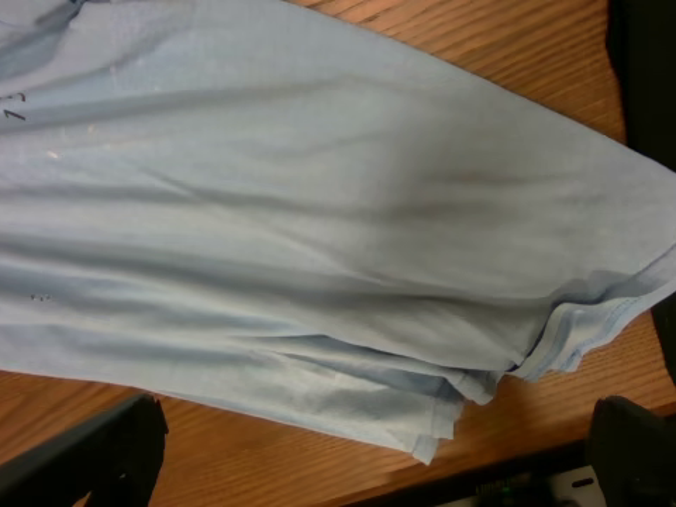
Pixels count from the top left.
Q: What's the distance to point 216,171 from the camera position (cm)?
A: 30.3 cm
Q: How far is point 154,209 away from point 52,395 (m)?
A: 0.204 m
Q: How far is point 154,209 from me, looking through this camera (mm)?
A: 318 mm
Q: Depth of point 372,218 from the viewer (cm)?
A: 30.0 cm
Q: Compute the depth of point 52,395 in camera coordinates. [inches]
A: 15.7 in
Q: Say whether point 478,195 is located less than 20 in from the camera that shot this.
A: Yes
